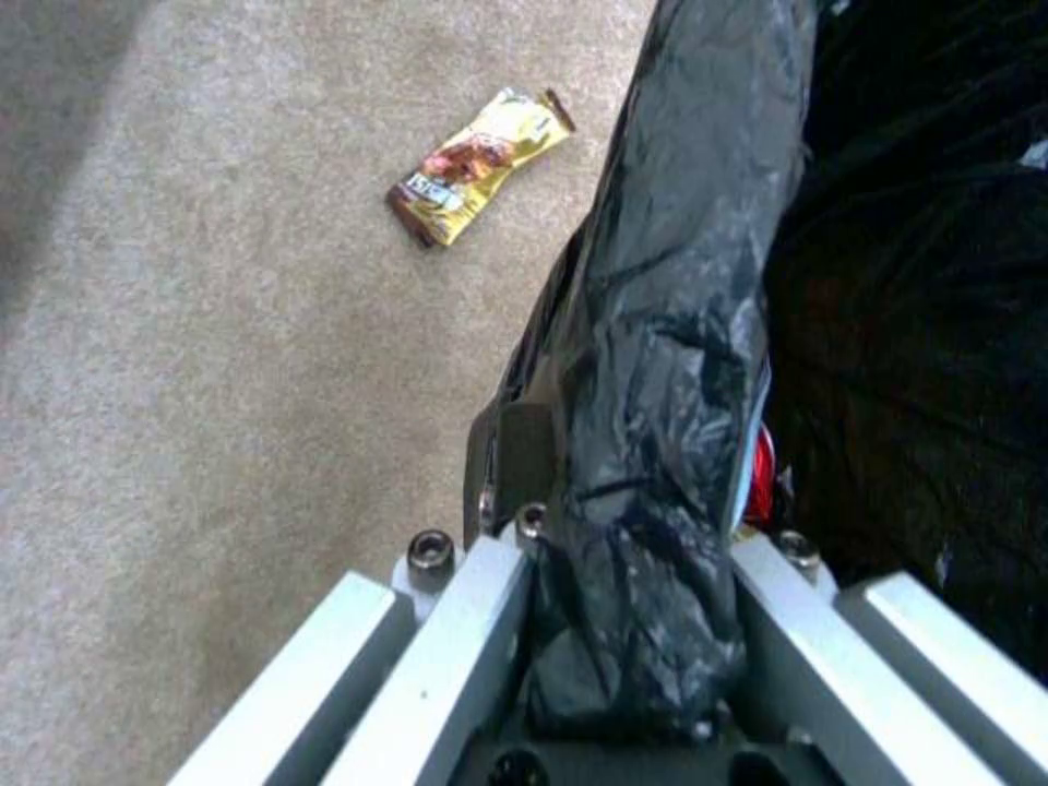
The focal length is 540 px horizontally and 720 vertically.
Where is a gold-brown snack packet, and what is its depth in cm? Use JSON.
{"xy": [477, 167], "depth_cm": 53.6}
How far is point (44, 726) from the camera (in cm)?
34.6
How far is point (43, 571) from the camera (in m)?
0.362
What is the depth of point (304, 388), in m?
0.448
